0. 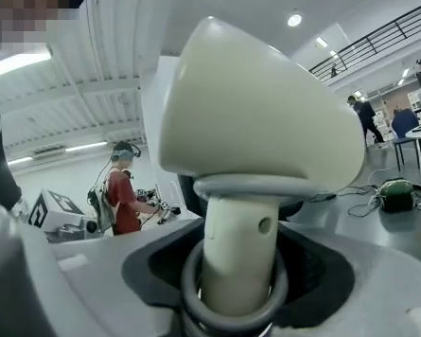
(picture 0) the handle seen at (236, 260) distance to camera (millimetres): 73
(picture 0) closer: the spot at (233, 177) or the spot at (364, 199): spot at (233, 177)
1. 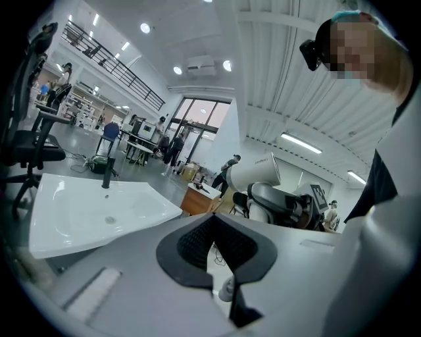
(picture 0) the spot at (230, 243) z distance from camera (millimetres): 74
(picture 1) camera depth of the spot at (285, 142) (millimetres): 2795
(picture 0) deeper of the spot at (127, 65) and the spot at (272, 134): spot at (127, 65)
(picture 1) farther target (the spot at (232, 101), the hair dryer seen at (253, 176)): spot at (232, 101)
